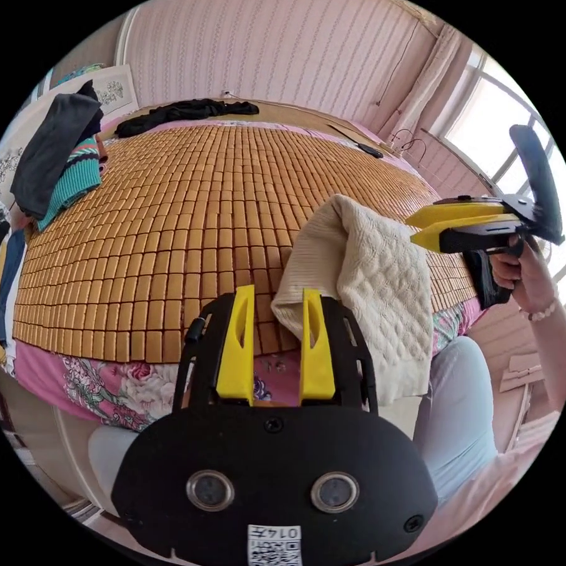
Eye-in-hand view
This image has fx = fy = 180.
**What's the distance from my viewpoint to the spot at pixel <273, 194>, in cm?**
33.8

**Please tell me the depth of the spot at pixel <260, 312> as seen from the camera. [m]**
0.217

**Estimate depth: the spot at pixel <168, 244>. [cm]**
22.7

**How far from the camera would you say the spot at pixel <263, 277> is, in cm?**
24.1

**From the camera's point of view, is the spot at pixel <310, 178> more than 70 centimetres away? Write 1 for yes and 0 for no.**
0

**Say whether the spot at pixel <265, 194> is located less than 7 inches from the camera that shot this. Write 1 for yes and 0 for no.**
0

